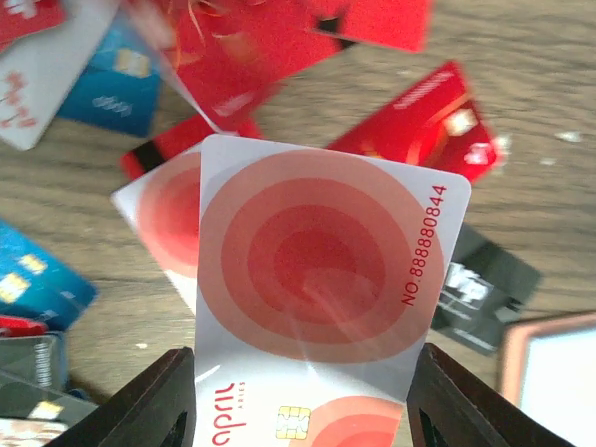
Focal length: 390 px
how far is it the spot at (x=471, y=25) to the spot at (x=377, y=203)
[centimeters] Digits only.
13.6
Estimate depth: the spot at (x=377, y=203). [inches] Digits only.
3.1
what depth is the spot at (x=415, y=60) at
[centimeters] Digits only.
16.7
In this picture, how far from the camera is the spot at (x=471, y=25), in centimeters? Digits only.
16.9
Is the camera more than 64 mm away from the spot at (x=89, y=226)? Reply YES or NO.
YES.
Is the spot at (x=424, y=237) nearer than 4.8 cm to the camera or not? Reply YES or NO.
NO.
